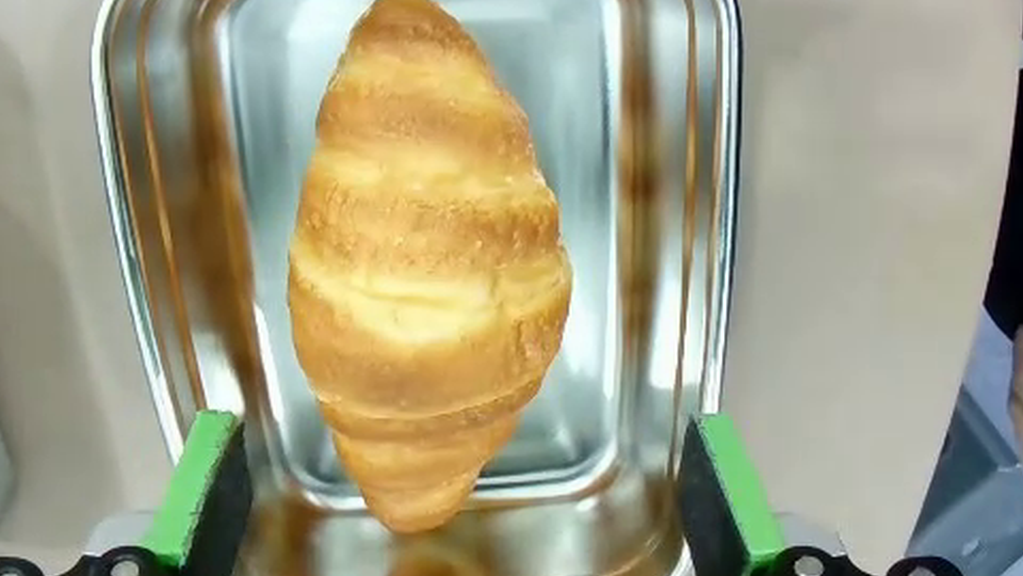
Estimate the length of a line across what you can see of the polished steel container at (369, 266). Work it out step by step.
True size ≈ 12.7 cm
Edges: (126, 283), (732, 241)
Apparent size = √((732 − 126)² + (283 − 241)²) = 607 px
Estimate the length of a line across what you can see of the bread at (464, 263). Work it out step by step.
True size ≈ 6.4 cm
Edges: (290, 263), (567, 263)
Apparent size = 567 − 290 = 277 px
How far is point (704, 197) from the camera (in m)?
0.157
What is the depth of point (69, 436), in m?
0.229
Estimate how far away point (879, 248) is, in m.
0.217
